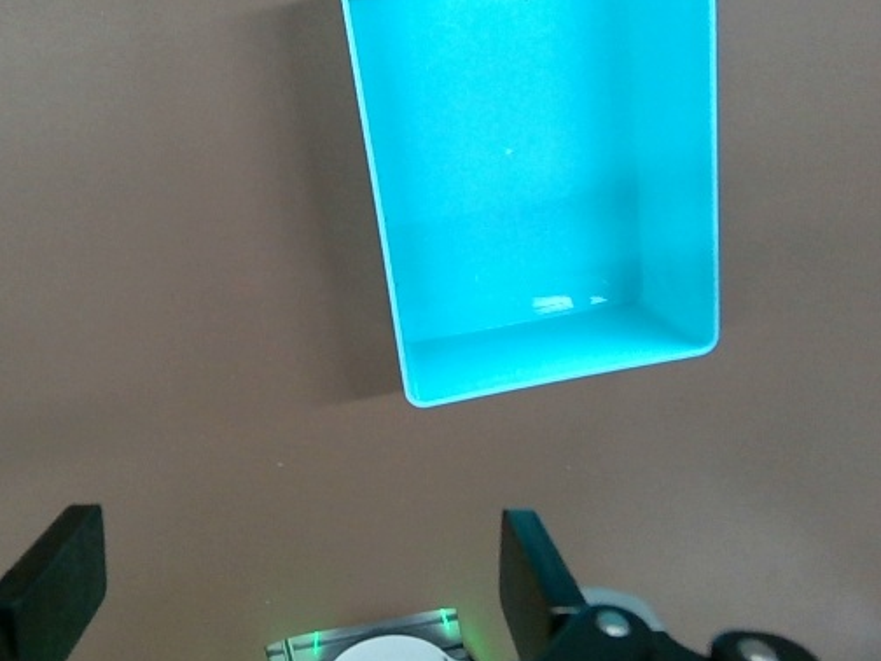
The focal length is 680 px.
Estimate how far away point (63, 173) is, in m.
0.54
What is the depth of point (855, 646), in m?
0.71
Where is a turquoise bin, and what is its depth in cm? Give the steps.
Pixel: (534, 49)
Endpoints: (373, 176), (715, 121)
Size in pixels = √((715 − 373)² + (176 − 121)²) = 346 px
Real size ≈ 25.3 cm
Distance = focal length × real size ÷ size in pixels = 680 × 25.3 ÷ 346 = 49.7 cm
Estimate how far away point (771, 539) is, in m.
0.67
